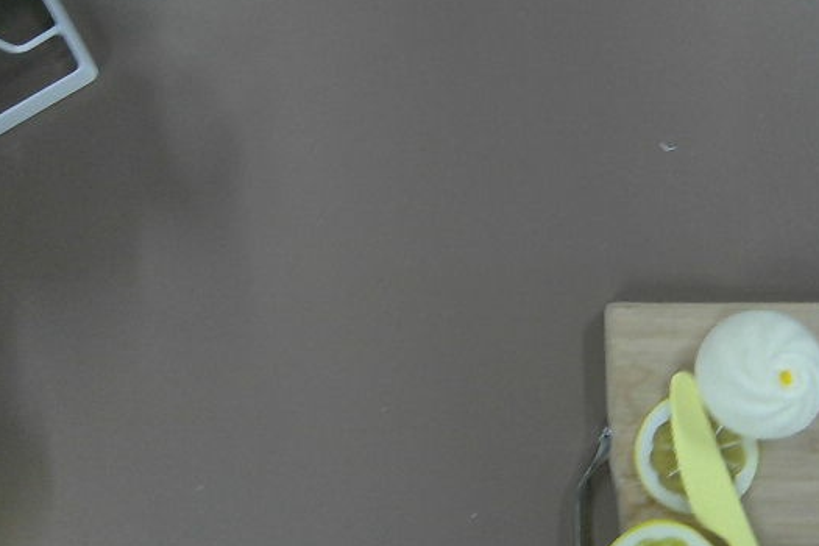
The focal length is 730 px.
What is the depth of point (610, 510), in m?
0.365
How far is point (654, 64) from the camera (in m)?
0.380
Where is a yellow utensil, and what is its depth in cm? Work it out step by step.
Location: (715, 501)
Edge pixels: (696, 515), (738, 498)
Size in the image = sqrt((738 - 696)^2 + (515 - 498)^2) = 45 px
Physical size ≈ 2.1 cm
Depth = focal length * physical size / size in the image = 730 * 2.1 / 45 = 34.1 cm
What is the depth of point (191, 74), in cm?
38.1
